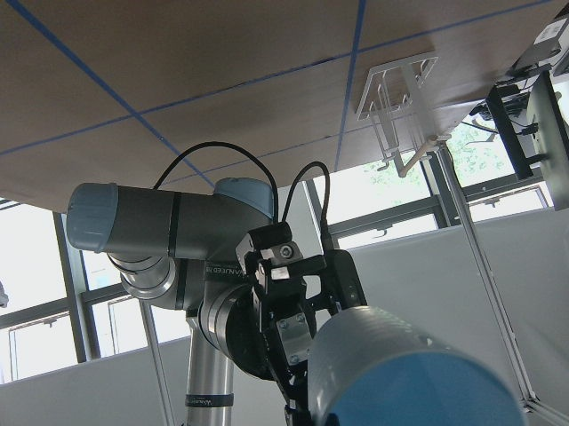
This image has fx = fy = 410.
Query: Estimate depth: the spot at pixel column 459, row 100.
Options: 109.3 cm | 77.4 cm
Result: 109.3 cm
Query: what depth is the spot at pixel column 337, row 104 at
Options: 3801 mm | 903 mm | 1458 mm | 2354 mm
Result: 903 mm
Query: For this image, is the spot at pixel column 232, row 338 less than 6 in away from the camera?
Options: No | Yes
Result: No
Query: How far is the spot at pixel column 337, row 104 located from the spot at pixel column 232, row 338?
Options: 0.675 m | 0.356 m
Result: 0.675 m
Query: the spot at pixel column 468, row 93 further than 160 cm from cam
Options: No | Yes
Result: No
